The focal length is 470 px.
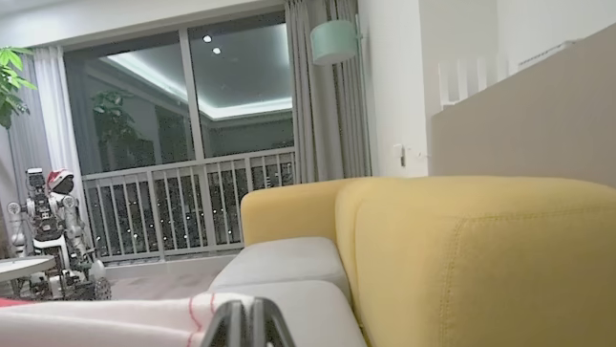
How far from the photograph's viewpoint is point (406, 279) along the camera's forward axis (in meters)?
0.750

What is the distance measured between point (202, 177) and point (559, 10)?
3041mm

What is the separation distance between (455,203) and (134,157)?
3.852 meters

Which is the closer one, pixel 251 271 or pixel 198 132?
pixel 251 271

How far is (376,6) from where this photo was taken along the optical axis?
288.0 centimetres

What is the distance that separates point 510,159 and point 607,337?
2.161ft

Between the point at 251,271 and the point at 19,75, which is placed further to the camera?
the point at 19,75

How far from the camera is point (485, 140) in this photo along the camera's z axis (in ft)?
4.351

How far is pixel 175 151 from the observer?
4.098 m

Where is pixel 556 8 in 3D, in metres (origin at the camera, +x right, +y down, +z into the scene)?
(0.696, -0.462, 1.507)

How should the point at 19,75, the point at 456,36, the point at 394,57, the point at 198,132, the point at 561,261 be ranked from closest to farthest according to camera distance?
1. the point at 561,261
2. the point at 456,36
3. the point at 394,57
4. the point at 19,75
5. the point at 198,132

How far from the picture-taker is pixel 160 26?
12.418ft

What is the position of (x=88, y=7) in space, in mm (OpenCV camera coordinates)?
(-1683, -1284, 3633)

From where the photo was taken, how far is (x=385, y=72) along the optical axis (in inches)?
109.69

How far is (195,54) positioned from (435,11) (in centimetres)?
260.7

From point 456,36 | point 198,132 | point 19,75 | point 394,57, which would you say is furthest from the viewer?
point 198,132

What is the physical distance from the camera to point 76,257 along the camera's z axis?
9.610 ft

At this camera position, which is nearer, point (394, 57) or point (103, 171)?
point (394, 57)

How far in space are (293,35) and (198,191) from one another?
1466mm

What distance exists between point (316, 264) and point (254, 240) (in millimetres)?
1093

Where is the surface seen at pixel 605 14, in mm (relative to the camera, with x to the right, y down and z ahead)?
(704, -372, 1273)

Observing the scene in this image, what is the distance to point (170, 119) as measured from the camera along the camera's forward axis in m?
4.105

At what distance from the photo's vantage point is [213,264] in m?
3.950
